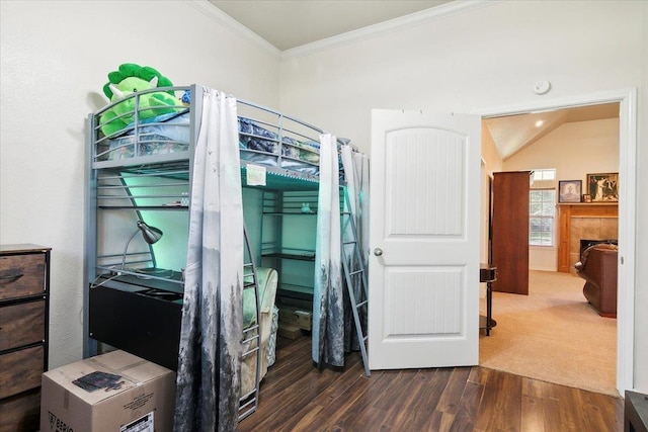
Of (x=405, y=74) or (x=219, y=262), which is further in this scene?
(x=405, y=74)

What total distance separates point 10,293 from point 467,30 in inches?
142

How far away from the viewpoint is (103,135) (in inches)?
81.8

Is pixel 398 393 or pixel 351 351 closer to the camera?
pixel 398 393

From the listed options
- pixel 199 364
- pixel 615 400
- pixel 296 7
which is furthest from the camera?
pixel 296 7

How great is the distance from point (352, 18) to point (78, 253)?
2991 mm

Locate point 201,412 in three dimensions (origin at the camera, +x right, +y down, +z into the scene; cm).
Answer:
(-56, 90, 149)

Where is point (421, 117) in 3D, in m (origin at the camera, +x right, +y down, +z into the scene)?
(0.78, -0.78, 2.58)

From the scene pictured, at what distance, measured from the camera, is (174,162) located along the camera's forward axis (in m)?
1.73

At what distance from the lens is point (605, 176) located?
7.52 meters

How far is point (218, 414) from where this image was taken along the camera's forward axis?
152 cm

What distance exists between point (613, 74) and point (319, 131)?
2.14m

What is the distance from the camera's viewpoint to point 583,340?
3.25 metres

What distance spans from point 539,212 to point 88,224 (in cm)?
927

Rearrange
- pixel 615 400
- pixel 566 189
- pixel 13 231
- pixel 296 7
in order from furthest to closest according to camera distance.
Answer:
1. pixel 566 189
2. pixel 296 7
3. pixel 615 400
4. pixel 13 231

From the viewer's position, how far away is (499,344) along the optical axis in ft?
10.1

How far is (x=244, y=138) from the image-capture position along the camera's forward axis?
6.04 ft

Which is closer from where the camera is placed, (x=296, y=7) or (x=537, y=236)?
(x=296, y=7)

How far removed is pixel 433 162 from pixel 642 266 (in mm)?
1536

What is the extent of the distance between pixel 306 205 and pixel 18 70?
2331mm

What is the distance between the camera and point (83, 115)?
82.1 inches

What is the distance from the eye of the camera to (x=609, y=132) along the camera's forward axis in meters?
7.49

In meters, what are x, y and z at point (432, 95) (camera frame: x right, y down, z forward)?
(0.99, -1.10, 2.96)
